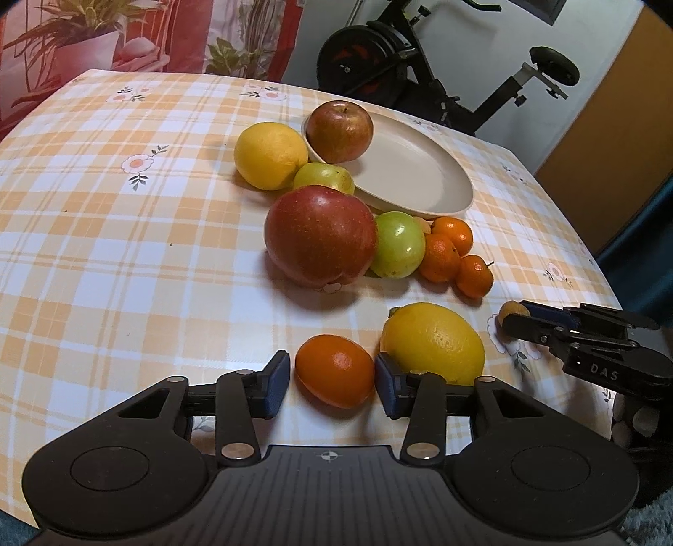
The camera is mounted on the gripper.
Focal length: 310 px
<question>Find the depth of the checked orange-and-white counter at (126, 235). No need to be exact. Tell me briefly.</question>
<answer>Maybe 187 mm.</answer>
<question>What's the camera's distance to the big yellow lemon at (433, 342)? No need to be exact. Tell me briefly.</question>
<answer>Approximately 146 mm.</answer>
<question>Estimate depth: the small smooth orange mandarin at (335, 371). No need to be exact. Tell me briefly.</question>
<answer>Approximately 141 mm.</answer>
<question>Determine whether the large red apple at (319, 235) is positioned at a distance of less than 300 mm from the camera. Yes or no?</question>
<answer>Yes.</answer>
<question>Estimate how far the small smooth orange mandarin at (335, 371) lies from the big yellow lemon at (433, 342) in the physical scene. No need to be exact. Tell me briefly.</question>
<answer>I'd say 50 mm.</answer>
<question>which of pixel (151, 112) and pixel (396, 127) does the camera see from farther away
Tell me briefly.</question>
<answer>Pixel (396, 127) is the farther one.</answer>
